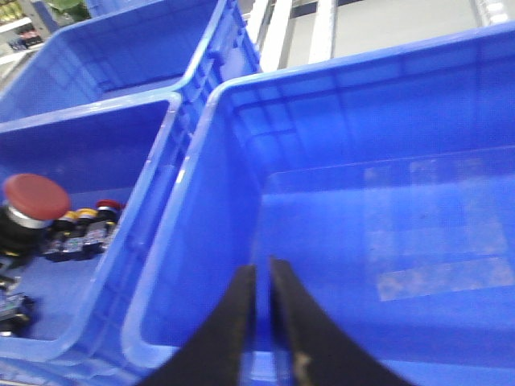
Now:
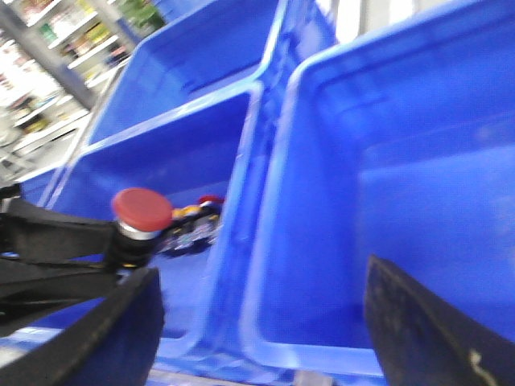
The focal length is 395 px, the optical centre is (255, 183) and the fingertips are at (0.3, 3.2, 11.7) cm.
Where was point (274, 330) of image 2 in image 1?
[158, 333]
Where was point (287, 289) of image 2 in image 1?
[176, 295]
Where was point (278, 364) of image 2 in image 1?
[155, 365]
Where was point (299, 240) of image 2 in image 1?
[195, 252]
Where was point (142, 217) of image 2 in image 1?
[35, 204]
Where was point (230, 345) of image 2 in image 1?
[108, 351]
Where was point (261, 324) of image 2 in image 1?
[145, 326]
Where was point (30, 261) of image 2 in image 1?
out of view
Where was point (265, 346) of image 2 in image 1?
[146, 348]
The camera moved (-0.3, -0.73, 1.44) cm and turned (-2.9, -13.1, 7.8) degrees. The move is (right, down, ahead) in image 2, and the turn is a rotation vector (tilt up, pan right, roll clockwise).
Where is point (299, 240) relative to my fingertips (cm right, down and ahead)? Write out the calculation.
Match in image 1: (195, 252)
Lens distortion: small
Without the rotation = (195, 252) rotated by (2.9, 13.1, -7.8) degrees = (294, 232)
Parallax in y = 232 - 240 = -8 px, too small to triangulate
Depth by eye ≈ 36.7 cm
Right of the camera = (x - centre x) * depth / focal length = (299 - 255) * 36.7 / 395 = 4.1 cm
Down from the camera = (y - centre y) * depth / focal length = (240 - 183) * 36.7 / 395 = 5.3 cm
Offset = (right, down, depth) - fingertips = (4.1, 5.3, 36.7) - (0.3, 3.2, 11.7) = (3.8, 2.1, 25.0) cm
Would closing now pinch that exact spot? no
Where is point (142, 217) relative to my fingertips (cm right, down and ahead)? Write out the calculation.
Match in image 1: (35, 204)
Lens distortion: small
Without the rotation = (35, 204) rotated by (2.9, 13.1, -7.8) degrees = (145, 204)
Parallax in y = 204 - 217 = -13 px
Pixels from centre = 204 - 183 = 21 px
Depth = (focal length * move down - pixels from centre * move ahead) / parallax = (395 * (-0.73) - 21 * 1.44) / (-13) = (-288.35 - 30.24) / (-13) = -318.59 / (-13) = 24.5 cm
Right of the camera = (x - centre x) * depth / focal length = (142 - 255) * 24.5 / 395 = -7.0 cm
Down from the camera = (y - centre y) * depth / focal length = (217 - 183) * 24.5 / 395 = 2.1 cm
Offset = (right, down, depth) - fingertips = (-7.0, 2.1, 24.5) - (0.3, 3.2, 11.7) = (-7.3, -1.1, 12.8) cm
Would closing now pinch that exact spot? no
